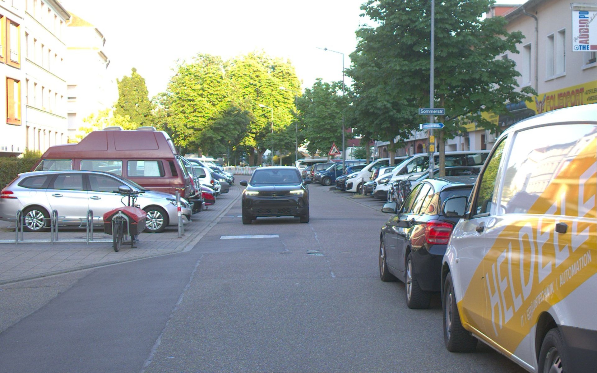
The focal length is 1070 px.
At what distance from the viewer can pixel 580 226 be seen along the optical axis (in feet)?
17.7

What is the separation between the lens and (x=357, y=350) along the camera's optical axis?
911 cm

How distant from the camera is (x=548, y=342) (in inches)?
232

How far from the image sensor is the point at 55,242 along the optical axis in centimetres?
2125

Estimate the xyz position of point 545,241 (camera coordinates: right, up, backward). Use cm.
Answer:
(138, -32, -588)

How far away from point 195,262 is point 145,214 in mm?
3063

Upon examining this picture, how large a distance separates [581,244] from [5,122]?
59.8m

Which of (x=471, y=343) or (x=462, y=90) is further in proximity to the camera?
(x=462, y=90)

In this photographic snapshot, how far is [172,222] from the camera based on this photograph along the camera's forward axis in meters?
25.0

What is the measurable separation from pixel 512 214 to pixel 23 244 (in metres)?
15.9

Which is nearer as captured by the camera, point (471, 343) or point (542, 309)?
point (542, 309)

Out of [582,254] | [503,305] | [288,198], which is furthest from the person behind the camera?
[288,198]

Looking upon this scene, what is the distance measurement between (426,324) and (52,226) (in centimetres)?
1583

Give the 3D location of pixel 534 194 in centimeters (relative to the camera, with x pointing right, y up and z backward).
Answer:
(144, -7, -644)

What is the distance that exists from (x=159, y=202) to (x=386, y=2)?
595 inches

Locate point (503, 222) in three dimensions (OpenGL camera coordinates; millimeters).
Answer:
(1387, -265, -7151)

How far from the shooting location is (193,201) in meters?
25.5

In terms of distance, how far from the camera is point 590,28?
33.6m

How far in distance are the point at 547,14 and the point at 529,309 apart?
3797 centimetres

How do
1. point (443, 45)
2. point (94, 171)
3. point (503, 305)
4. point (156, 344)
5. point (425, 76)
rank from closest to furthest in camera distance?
point (503, 305) < point (156, 344) < point (94, 171) < point (443, 45) < point (425, 76)

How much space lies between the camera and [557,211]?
19.2 ft

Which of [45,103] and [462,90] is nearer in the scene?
[462,90]

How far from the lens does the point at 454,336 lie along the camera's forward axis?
8929mm
